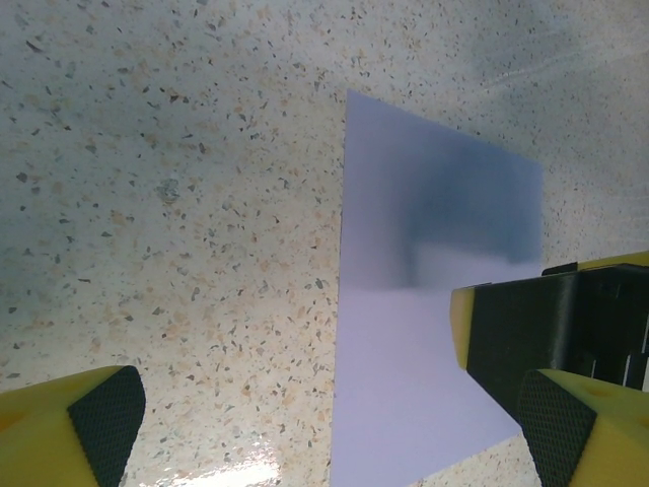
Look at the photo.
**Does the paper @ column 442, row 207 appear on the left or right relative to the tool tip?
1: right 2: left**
1

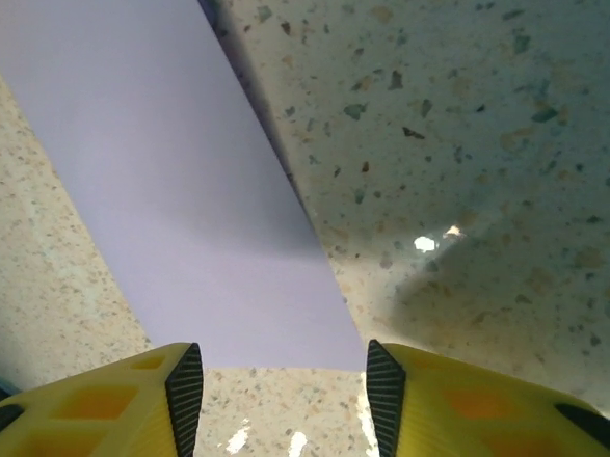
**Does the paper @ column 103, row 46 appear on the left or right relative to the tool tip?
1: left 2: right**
1

